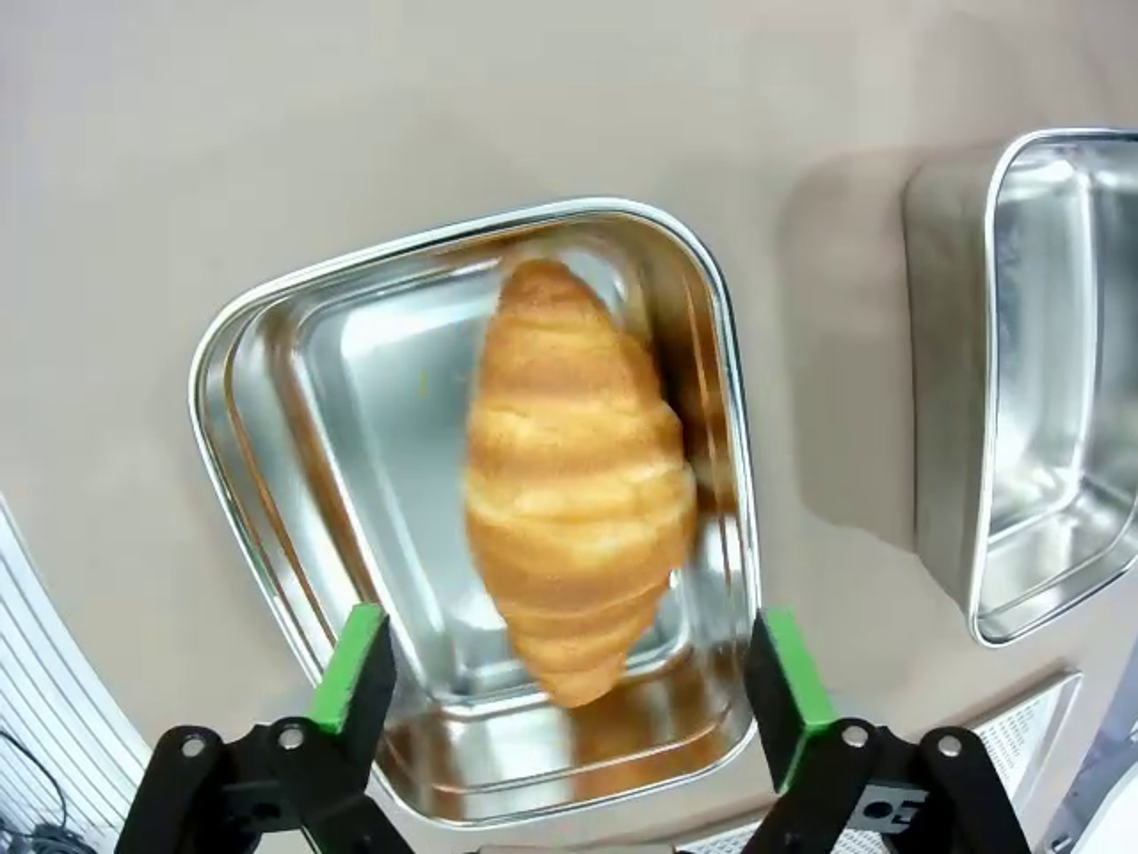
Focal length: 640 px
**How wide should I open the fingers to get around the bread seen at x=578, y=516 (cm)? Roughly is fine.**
6cm

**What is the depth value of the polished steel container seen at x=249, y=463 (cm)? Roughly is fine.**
15cm

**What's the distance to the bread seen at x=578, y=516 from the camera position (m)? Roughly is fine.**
0.16m

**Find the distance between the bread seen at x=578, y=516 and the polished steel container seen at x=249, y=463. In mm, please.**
86mm

